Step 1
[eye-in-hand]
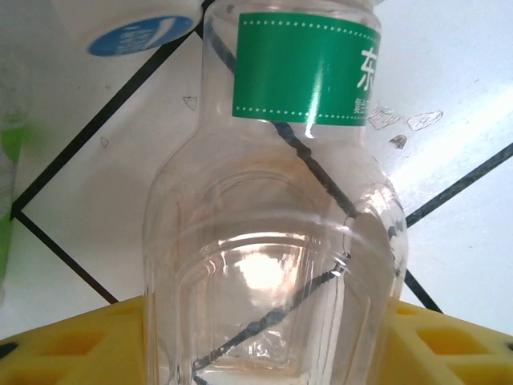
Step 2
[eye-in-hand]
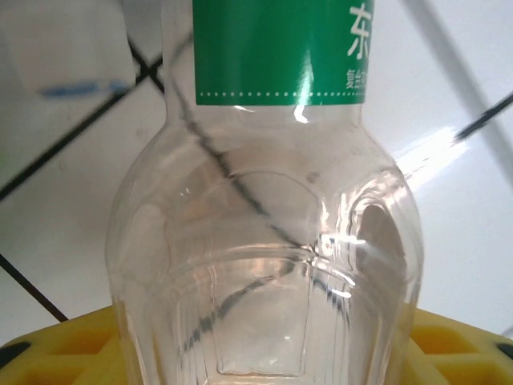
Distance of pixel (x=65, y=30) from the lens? approximately 0.119 metres
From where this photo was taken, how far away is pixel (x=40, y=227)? approximately 0.132 metres
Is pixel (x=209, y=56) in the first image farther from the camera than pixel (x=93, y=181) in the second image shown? no
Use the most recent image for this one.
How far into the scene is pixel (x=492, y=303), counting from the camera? approximately 0.154 metres
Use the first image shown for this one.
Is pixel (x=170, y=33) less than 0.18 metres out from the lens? yes
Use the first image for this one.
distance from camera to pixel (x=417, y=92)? approximately 0.102 metres
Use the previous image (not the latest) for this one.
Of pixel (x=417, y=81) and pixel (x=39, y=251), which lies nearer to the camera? pixel (x=417, y=81)
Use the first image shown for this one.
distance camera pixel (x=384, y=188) approximately 0.111 metres
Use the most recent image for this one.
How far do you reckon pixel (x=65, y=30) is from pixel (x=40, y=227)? approximately 0.079 metres
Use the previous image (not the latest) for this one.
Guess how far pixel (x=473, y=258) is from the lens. approximately 0.118 metres
